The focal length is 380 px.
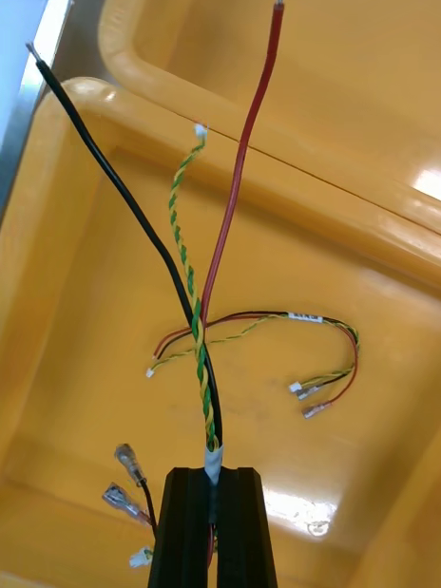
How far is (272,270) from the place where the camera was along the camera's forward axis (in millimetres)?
260

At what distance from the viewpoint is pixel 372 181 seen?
189 millimetres

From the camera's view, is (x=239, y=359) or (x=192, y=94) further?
(x=239, y=359)

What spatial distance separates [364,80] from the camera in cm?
23.7

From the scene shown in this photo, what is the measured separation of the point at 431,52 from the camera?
0.235 meters

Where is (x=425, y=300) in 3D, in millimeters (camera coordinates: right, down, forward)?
(146, 5, 268)

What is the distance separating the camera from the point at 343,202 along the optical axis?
190 mm

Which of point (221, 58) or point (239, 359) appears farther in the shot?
point (239, 359)

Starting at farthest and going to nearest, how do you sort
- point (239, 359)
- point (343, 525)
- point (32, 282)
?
point (343, 525) → point (239, 359) → point (32, 282)

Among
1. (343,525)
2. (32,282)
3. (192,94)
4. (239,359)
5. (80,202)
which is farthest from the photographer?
(343,525)

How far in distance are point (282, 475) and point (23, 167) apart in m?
0.274

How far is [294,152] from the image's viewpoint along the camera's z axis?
7.29 inches

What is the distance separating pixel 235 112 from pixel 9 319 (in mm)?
158

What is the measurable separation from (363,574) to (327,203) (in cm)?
30.5

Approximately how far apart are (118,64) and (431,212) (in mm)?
170

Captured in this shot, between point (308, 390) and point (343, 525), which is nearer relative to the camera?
point (308, 390)

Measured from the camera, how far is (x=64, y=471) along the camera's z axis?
0.939 ft

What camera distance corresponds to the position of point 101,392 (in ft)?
0.899

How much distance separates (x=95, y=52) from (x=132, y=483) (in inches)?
12.02

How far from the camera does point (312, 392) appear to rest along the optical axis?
276mm

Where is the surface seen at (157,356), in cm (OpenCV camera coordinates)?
(-4.5, 4.5, 26.9)

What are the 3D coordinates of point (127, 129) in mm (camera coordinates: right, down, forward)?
(-45, -81, 183)

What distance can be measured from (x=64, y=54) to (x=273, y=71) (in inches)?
5.15
